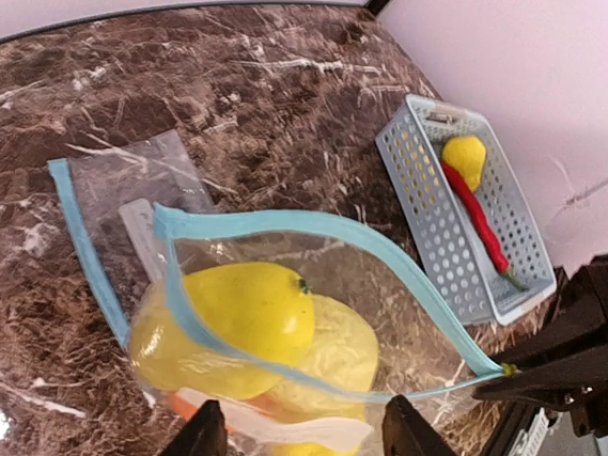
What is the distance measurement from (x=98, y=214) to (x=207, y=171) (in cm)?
11.3

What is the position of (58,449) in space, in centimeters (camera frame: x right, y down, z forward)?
(-17.6, 16.1, 18.9)

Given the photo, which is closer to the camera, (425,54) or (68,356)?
(68,356)

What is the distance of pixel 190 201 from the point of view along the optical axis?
322 mm

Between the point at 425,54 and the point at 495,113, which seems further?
the point at 425,54

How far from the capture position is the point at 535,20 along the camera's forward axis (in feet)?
1.71

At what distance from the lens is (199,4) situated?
0.45 metres

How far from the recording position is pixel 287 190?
0.38 meters

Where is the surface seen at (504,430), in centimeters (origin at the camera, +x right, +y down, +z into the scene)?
(27.8, 28.1, 40.1)

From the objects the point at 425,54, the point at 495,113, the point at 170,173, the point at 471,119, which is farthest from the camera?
the point at 425,54

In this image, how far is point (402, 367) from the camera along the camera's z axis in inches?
14.26

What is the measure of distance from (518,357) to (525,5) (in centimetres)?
68.6

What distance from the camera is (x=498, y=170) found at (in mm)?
518

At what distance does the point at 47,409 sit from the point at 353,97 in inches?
20.27

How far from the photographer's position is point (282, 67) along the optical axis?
0.46m

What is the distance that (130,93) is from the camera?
1.093ft

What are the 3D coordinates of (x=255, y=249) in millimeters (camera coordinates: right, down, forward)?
(-44, 20, 337)

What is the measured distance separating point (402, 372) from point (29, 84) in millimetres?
490

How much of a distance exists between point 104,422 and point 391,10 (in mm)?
894

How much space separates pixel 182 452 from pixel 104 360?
0.22m

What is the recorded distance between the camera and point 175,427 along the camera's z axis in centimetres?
24.0

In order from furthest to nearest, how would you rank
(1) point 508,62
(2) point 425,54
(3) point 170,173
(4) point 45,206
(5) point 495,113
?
(2) point 425,54, (5) point 495,113, (1) point 508,62, (3) point 170,173, (4) point 45,206

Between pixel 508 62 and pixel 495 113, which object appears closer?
pixel 508 62
